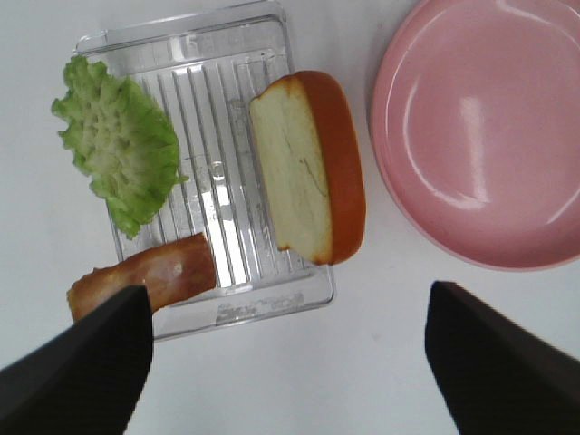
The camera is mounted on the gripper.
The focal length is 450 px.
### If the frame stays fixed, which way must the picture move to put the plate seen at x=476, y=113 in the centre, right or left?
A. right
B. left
B.

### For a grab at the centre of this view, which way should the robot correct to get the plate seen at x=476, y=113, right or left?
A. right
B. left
A.

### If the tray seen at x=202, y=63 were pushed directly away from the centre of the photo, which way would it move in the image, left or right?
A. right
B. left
B.

